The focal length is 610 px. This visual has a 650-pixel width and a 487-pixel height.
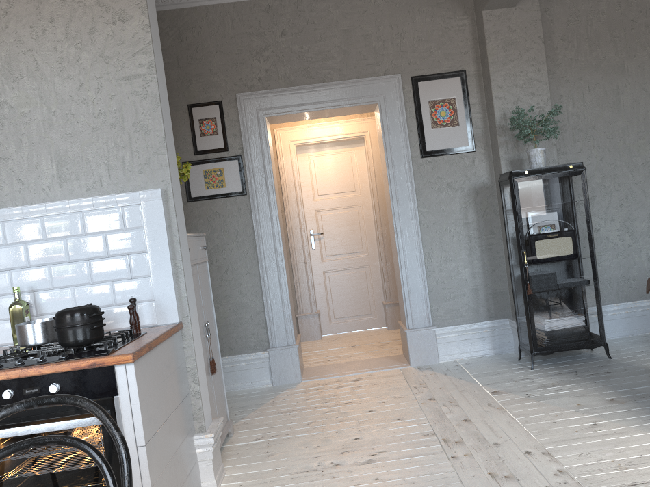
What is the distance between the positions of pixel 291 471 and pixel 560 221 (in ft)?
8.62

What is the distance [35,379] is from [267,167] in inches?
117

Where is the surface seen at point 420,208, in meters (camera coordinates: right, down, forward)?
(0.79, -0.29, 4.99)

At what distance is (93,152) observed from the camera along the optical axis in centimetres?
301

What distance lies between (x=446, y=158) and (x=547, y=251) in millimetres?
1153

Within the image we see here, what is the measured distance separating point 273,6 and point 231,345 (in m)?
2.79

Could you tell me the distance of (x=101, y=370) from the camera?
7.47ft

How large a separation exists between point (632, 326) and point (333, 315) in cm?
319

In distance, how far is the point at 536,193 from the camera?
14.3 ft

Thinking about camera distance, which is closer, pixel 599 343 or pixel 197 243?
pixel 197 243

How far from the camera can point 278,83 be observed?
4968mm

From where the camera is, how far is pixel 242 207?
4.99 metres

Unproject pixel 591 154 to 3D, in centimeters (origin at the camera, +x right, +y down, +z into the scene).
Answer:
(222, -75, 498)

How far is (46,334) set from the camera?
2.60 m

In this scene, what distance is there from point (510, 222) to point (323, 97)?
1.80 metres

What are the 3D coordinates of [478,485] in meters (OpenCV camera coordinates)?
(0.68, 1.07, 2.66)

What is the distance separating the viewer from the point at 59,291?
118 inches

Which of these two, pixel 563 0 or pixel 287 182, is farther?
pixel 287 182

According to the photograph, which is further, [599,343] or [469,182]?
[469,182]

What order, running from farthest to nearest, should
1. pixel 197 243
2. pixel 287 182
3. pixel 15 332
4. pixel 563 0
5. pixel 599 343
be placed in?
pixel 287 182
pixel 563 0
pixel 599 343
pixel 197 243
pixel 15 332

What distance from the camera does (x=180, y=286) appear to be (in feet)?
9.93

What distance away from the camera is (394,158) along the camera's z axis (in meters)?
4.97

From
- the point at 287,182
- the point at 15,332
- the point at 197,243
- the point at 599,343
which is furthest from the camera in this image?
the point at 287,182
